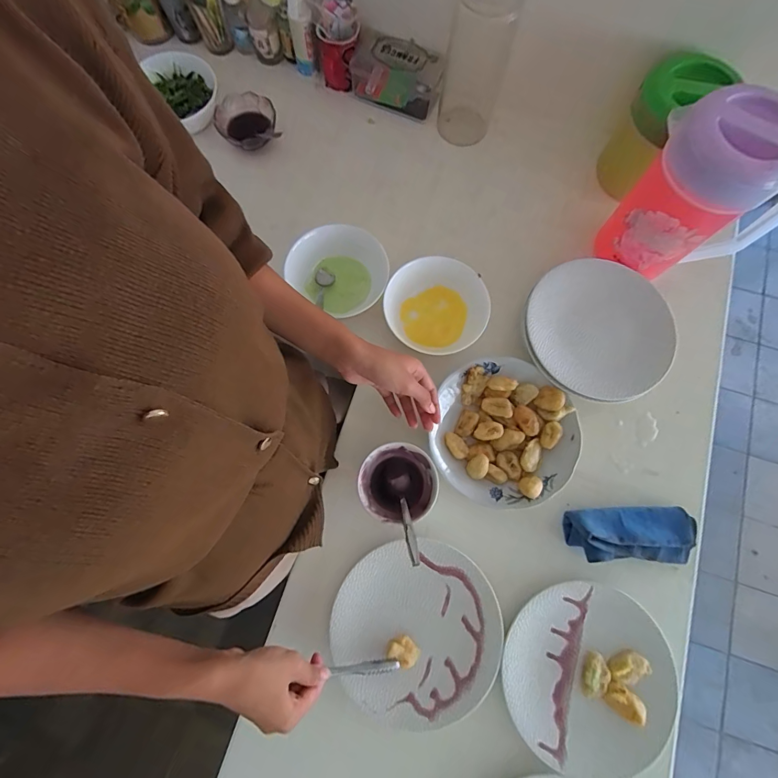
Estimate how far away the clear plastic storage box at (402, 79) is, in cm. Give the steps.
Opposite edges: (351, 57), (439, 90)
True size ≈ 16.0 cm
Size in the image = √((439 − 351)² + (90 − 57)²) = 94 px
Focal length ≈ 400 px
Distance = focal length × true size ÷ size in the image = 400 × 16.0 ÷ 94 = 68.1 cm
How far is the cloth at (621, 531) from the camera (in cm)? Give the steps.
Opposite edges: (563, 535), (697, 535)
True size ≈ 17.0 cm
Size in the image = 697 − 563 = 134 px
Distance = focal length × true size ÷ size in the image = 400 × 17.0 ÷ 134 = 50.7 cm
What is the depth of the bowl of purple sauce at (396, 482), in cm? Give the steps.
Opposite edges: (399, 442), (399, 524)
True size ≈ 10.7 cm
Size in the image = 524 − 442 = 82 px
Distance = focal length × true size ÷ size in the image = 400 × 10.7 ÷ 82 = 52.2 cm
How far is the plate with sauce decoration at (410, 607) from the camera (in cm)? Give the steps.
Opposite edges: (420, 538), (420, 731)
True size ≈ 23.6 cm
Size in the image = 731 − 538 = 193 px
Distance = focal length × true size ÷ size in the image = 400 × 23.6 ÷ 193 = 48.9 cm
